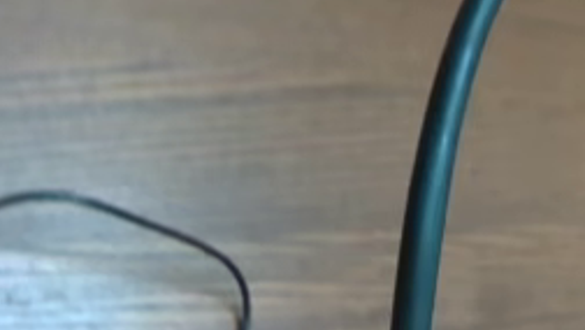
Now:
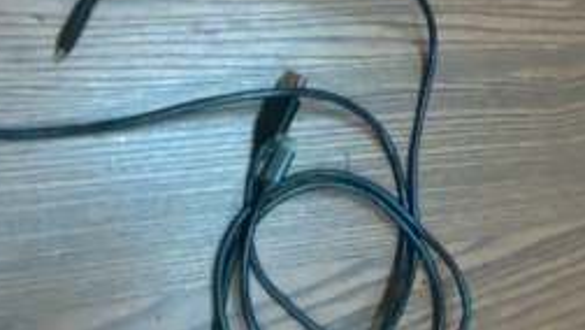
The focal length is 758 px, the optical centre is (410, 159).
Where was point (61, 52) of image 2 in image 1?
out of view
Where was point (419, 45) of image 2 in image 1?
[233, 311]
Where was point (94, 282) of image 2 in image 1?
out of view
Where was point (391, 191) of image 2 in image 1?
out of view
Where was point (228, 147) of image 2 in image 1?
out of view
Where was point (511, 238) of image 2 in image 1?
out of view
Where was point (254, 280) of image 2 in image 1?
out of view
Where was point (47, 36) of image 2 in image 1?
out of view
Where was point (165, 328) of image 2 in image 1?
out of view
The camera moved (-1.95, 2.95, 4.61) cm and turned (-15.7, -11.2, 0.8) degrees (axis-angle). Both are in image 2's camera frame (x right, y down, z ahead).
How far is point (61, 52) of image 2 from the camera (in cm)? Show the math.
Same point in image 1: out of view, so can't triangulate
Estimated depth ≈ 36.7 cm
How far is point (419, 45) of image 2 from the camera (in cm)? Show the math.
Same point in image 1: (233, 311)
Lens distortion: small
Corrected for the turn = (233, 311) rotated by (15.7, 11.2, -0.8) degrees = (387, 101)
Shift in y = 101 − 45 = 56 px
Pixels from centre = 101 − 159 = -58 px
Depth = (focal length × move down − pixels from centre × move ahead) ÷ shift = (758 × 2.95 − (-58) × 4.61) ÷ 56 = (2236.1 − (-267.38)) ÷ 56 = 2503.48 ÷ 56 = 44.7 cm
